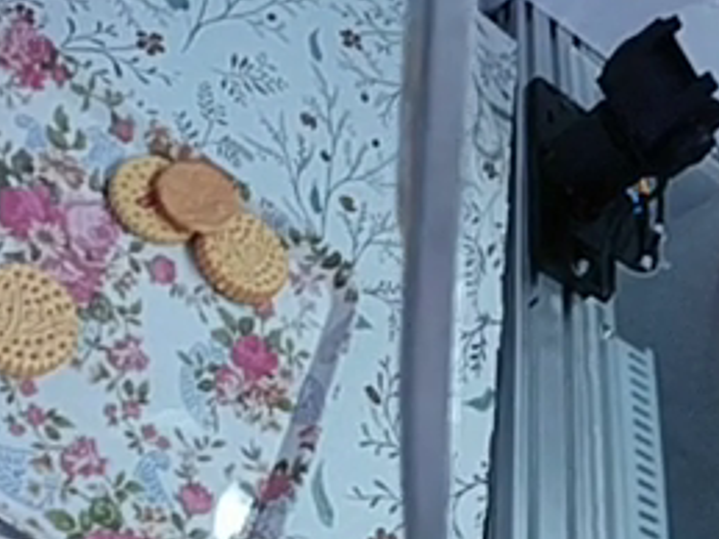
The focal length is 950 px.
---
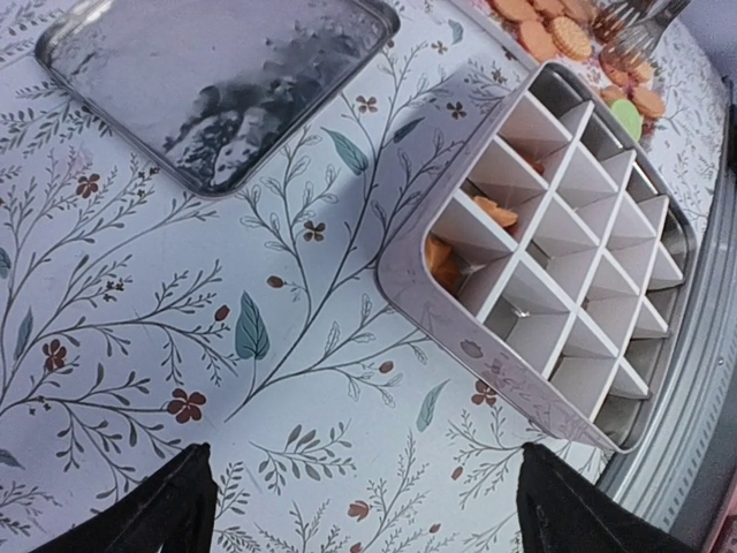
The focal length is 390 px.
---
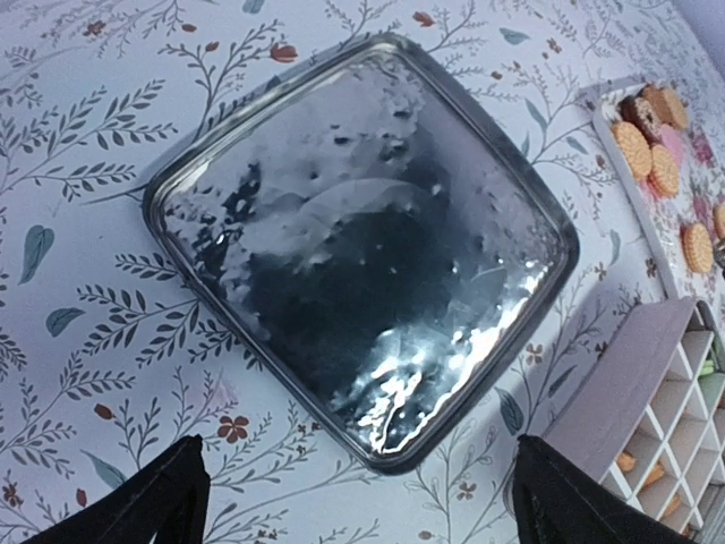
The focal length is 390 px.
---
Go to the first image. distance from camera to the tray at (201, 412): 40.2 cm
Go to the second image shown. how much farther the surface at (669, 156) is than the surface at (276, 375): 13.5 cm
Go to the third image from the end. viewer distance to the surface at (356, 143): 56.3 cm
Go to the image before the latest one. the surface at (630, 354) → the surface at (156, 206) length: 29.9 cm
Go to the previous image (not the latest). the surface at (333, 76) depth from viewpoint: 21.7 cm
